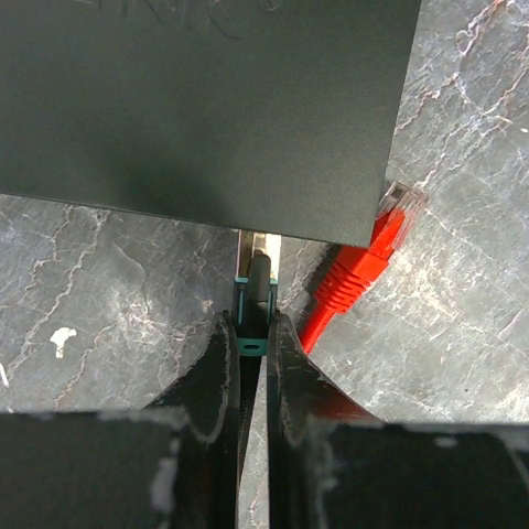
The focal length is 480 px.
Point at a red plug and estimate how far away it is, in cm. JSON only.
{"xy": [360, 263], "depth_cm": 14.1}
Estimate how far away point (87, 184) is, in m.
0.11
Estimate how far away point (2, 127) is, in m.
0.11
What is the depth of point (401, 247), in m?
0.15
